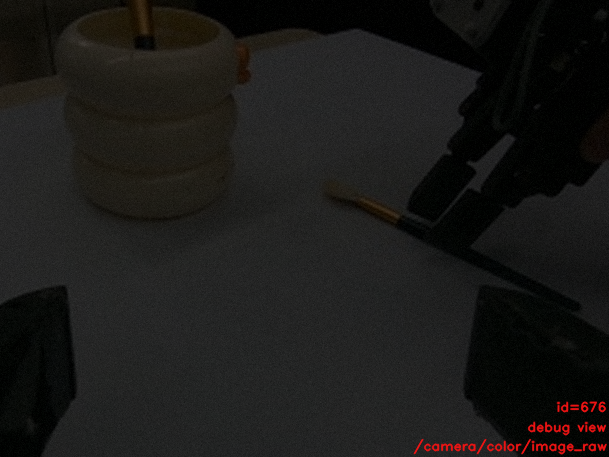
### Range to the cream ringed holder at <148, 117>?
274 mm

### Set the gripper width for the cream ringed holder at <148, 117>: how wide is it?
97 mm

